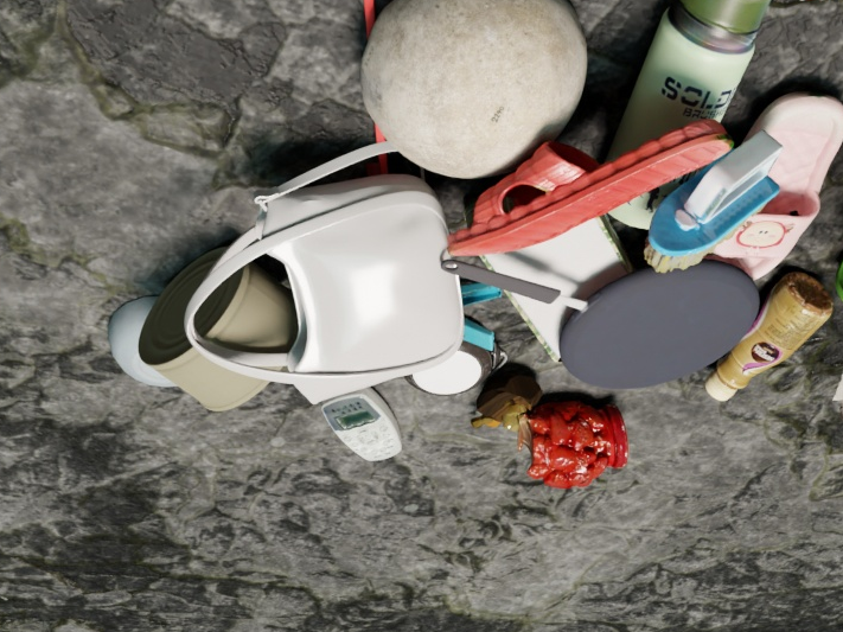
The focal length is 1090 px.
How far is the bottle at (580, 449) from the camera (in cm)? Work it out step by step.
Edges: (520, 431), (626, 431)
Real size ≈ 11.4 cm
Size in pixels = 626 − 520 = 106 px
Depth = focal length × real size ÷ size in pixels = 1090 × 11.4 ÷ 106 = 117.2 cm
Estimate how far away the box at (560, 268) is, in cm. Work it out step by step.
Edges: (484, 255), (561, 359)
Real size ≈ 12.0 cm
Size in pixels = √((561 − 484)² + (359 − 255)²) = 129 px
Depth = focal length × real size ÷ size in pixels = 1090 × 12.0 ÷ 129 = 101.4 cm
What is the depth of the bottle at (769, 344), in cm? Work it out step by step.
Edges: (820, 282), (709, 396)
Real size ≈ 16.2 cm
Size in pixels = √((820 − 709)² + (396 − 282)²) = 159 px
Depth = focal length × real size ÷ size in pixels = 1090 × 16.2 ÷ 159 = 111.1 cm
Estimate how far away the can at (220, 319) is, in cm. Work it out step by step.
Edges: (263, 270), (177, 387)
Real size ≈ 12.8 cm
Size in pixels = √((263 − 177)² + (387 − 270)²) = 145 px
Depth = focal length × real size ÷ size in pixels = 1090 × 12.8 ÷ 145 = 96.2 cm
